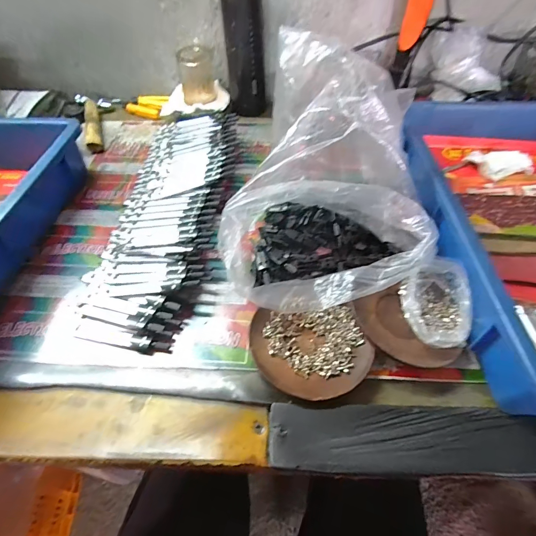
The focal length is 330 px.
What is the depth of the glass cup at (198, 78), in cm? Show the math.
Endpoints: (193, 44), (199, 103)
Actual span: about 10.5 cm
Span in pixels = sqrt((199 - 193)^2 + (103 - 44)^2) = 59 px
Distance = focal length * actual span / span in pixels = 330 * 10.5 / 59 = 58.7 cm
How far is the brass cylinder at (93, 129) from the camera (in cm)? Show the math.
Endpoints: (90, 99), (95, 153)
Actual span: about 9.5 cm
Span in pixels = sqrt((95 - 90)^2 + (153 - 99)^2) = 54 px
Distance = focal length * actual span / span in pixels = 330 * 9.5 / 54 = 58.1 cm
